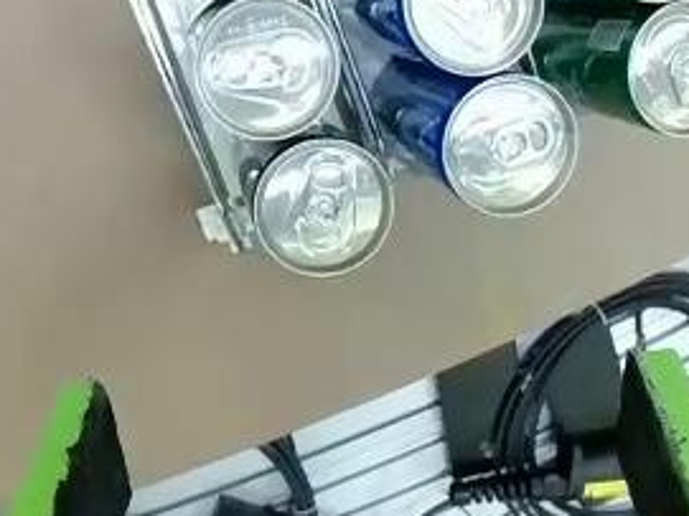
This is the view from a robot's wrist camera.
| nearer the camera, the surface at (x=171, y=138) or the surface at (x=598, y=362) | the surface at (x=171, y=138) |
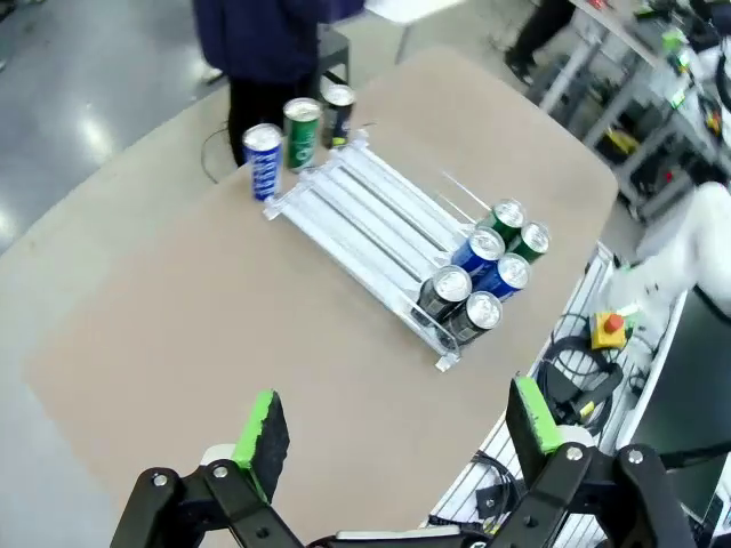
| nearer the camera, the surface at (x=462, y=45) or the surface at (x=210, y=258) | the surface at (x=210, y=258) |
